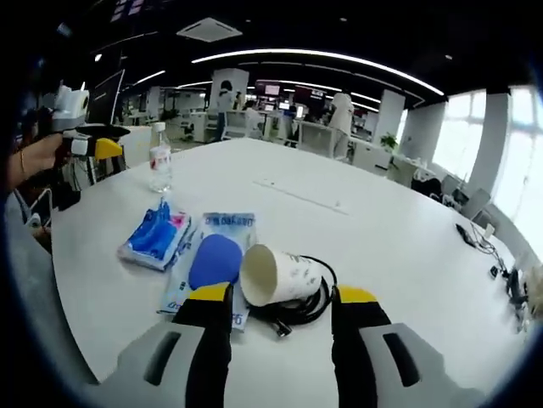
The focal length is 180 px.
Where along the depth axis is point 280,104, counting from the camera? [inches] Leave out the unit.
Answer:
132.4
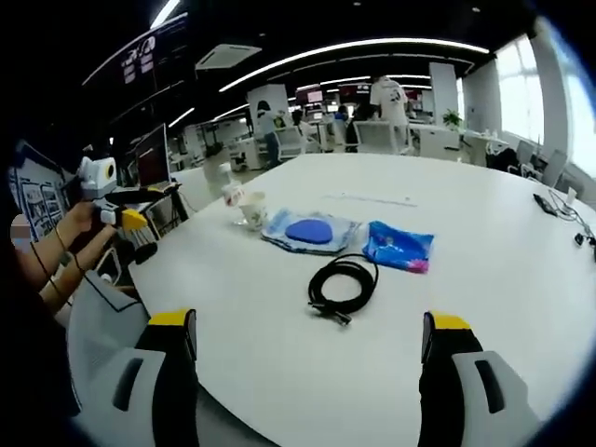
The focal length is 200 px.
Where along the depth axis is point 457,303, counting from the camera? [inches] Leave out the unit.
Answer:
8.6
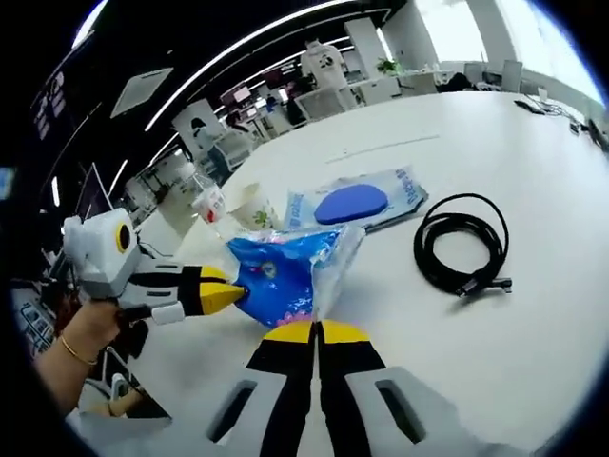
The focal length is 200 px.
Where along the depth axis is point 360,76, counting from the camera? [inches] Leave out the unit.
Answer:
163.5
